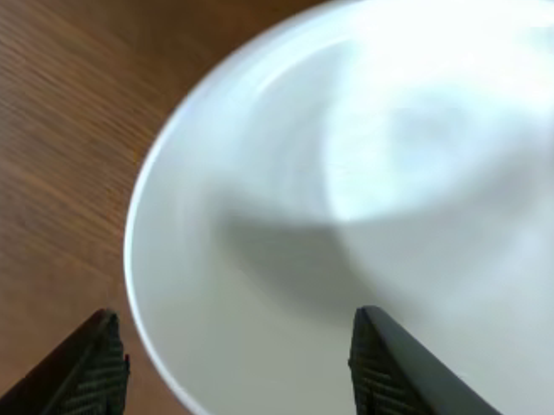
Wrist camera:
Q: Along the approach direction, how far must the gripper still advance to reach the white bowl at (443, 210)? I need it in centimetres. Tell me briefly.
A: I'd say 5.9 centimeters.
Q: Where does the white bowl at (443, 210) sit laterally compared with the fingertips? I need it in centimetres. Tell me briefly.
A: Looks like 5.7 centimeters to the right.
